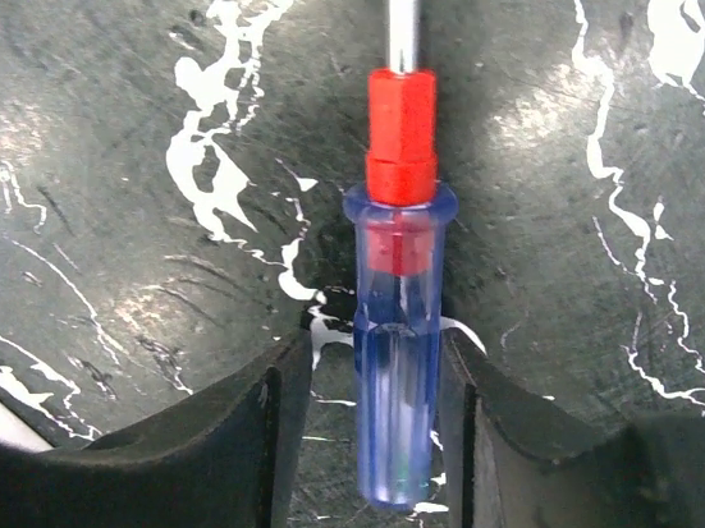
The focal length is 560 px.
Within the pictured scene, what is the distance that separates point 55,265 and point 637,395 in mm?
163

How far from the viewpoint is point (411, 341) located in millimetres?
131

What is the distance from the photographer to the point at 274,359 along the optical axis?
119mm

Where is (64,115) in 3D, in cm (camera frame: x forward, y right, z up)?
(12.7, -6.3, 3.3)

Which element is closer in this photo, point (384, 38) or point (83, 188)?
point (384, 38)

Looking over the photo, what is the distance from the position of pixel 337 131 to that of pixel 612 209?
6.8 cm

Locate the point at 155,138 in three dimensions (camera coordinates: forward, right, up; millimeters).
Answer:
(128, -44, 28)

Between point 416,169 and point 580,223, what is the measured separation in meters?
0.047

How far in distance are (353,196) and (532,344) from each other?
67 millimetres

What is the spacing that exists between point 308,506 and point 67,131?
0.441 ft

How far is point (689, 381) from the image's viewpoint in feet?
0.497

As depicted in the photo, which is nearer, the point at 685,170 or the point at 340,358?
the point at 685,170

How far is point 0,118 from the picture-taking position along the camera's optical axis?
0.422ft

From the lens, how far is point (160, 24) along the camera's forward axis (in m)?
0.117

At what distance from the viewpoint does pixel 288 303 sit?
14.7 centimetres

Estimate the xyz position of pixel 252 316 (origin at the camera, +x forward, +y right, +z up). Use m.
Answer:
(0.150, -0.026, -0.014)

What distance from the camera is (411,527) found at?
18.9cm

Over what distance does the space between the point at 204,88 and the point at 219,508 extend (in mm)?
86

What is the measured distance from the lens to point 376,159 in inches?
4.52

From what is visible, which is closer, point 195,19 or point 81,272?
point 195,19

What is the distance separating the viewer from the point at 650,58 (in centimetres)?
11.2
